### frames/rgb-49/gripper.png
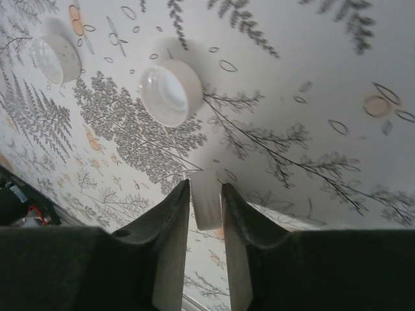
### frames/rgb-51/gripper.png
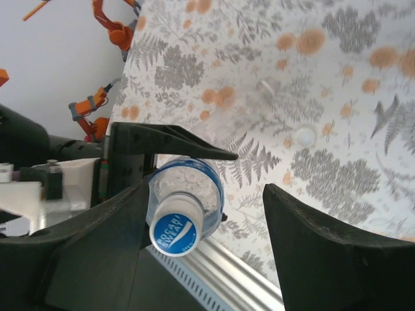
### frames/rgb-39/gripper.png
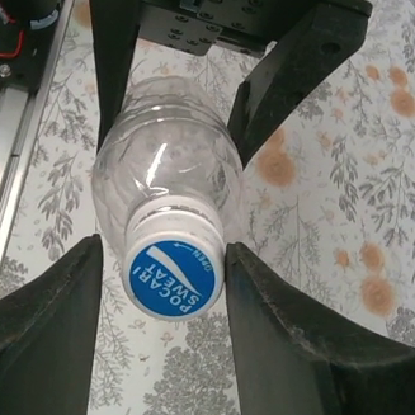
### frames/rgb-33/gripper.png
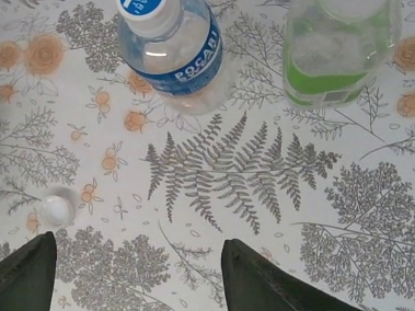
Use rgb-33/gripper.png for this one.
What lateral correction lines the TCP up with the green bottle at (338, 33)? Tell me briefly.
0.101 m to the right, roughly.

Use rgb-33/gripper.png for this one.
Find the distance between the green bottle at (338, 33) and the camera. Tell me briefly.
It's 0.219 m away.

